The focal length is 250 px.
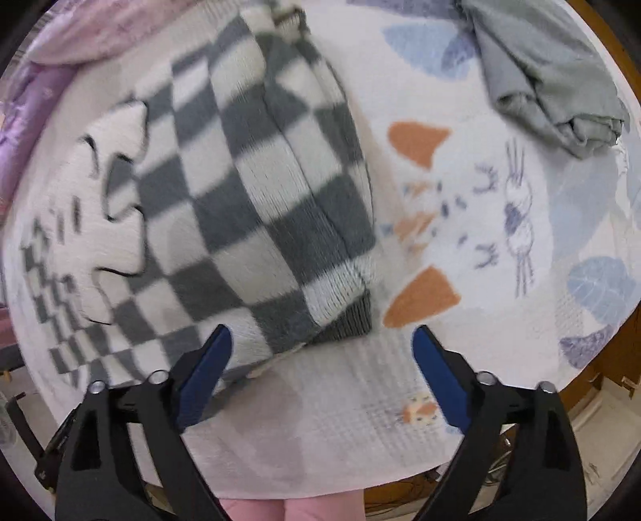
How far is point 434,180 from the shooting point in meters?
0.173

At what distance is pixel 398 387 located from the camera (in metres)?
0.195

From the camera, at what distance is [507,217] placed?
169 mm

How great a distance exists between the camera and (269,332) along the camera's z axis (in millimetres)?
181

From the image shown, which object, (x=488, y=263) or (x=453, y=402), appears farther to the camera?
(x=488, y=263)

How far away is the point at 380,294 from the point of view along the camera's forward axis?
190 millimetres

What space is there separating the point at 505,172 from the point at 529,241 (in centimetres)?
6.8

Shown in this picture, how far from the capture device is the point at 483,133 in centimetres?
15.9

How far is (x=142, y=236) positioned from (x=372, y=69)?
25.2 cm

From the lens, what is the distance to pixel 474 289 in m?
0.181

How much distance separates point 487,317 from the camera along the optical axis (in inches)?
7.16

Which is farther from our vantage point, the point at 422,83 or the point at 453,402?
the point at 422,83

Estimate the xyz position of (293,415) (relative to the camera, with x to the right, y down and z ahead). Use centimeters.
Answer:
(-2.4, 13.8, 19.3)

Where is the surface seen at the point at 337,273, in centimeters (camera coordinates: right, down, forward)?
(1.2, 0.7, 16.7)

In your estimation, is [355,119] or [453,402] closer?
[453,402]

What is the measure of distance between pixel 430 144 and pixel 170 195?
0.701 feet

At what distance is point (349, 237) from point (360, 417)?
15.8cm

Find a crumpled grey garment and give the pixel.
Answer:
[549, 80]
